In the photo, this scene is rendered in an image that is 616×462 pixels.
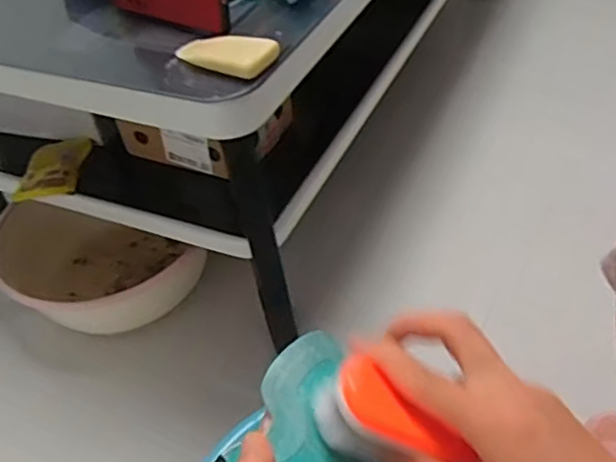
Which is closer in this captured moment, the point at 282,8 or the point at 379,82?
the point at 282,8

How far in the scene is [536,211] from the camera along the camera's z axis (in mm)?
1168

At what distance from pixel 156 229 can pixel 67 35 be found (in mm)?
265

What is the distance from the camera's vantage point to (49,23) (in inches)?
31.90

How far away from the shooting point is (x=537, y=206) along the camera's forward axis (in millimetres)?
1168

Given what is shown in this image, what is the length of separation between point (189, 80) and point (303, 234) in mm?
613

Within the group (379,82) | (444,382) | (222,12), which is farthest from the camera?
(379,82)

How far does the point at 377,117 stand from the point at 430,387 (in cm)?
112.1

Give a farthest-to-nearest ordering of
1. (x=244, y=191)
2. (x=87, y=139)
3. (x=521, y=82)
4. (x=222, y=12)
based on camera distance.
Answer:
(x=521, y=82)
(x=244, y=191)
(x=87, y=139)
(x=222, y=12)

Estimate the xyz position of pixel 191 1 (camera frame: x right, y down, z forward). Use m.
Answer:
(-0.111, -0.220, 0.611)

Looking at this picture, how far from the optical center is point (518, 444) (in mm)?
276

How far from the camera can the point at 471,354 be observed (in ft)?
1.006

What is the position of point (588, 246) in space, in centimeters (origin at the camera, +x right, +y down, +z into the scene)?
(50.5, 2.7, 112.4)

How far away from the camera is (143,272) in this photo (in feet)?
3.301

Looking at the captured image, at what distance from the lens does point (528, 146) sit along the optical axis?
119.6 cm

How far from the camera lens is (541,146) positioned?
1.178m

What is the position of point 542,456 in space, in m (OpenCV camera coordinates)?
(0.103, 0.099, 0.274)

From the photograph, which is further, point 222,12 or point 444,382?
point 222,12

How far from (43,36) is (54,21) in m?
0.024

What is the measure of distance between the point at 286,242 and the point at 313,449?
0.833 meters

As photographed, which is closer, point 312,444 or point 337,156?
point 312,444

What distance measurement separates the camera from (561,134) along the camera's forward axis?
116.4 cm

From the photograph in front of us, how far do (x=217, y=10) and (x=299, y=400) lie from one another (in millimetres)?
414
